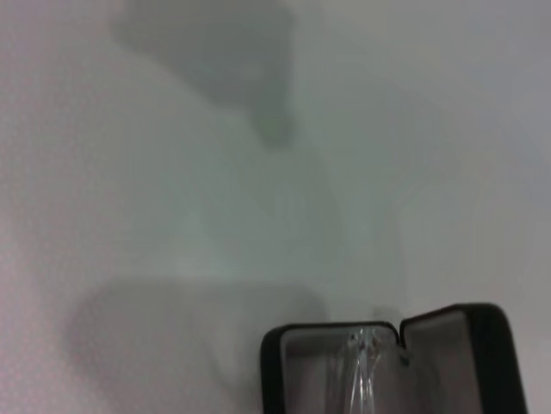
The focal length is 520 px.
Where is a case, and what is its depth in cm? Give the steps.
Position in the image: (436, 361)
Endpoints: (260, 358), (516, 358)
Size in the image = 516 - 260 = 256 px
Physical size ≈ 9.6 cm
Distance from the camera = focal length · physical size / size in the image = 520 · 9.6 / 256 = 19.5 cm
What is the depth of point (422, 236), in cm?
29.9
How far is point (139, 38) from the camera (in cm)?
23.2
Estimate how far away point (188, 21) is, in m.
0.25
